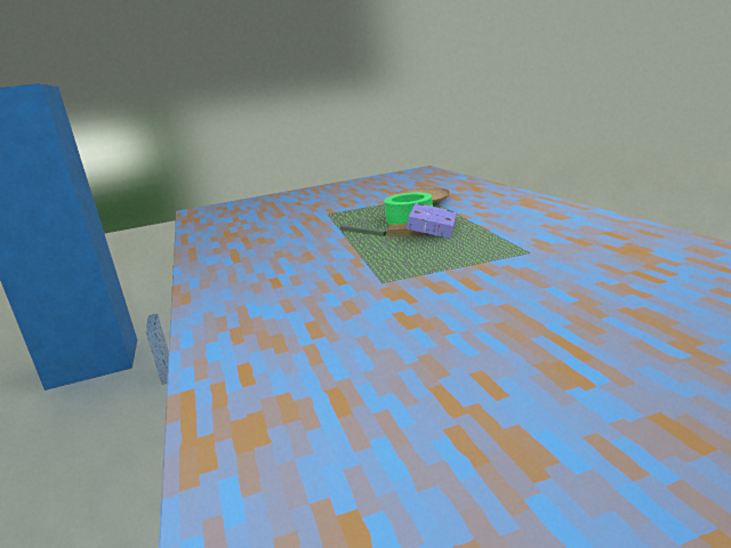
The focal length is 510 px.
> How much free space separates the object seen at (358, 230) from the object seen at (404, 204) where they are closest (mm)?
70 mm.
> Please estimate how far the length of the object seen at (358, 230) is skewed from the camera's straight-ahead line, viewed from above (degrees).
45°.
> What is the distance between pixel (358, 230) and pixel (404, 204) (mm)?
117 mm.
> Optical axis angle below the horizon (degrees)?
21°.
